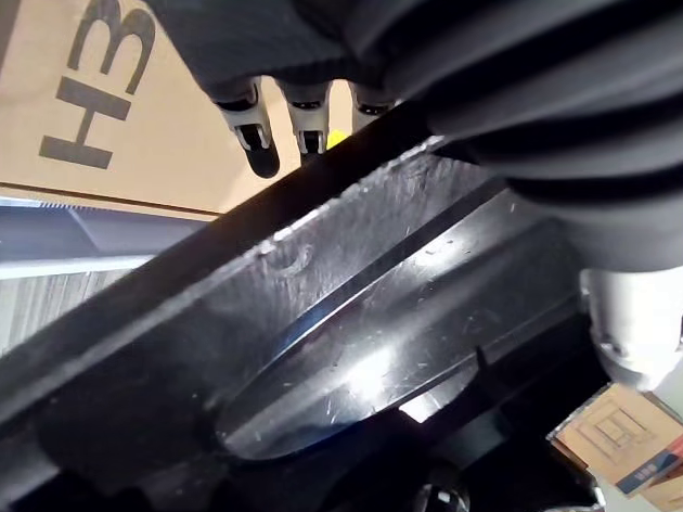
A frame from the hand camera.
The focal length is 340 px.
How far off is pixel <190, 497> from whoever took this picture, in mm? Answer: 120
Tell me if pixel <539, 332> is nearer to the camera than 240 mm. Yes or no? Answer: Yes.
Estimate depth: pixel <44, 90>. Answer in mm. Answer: 210
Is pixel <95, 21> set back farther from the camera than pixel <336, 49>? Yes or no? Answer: Yes.
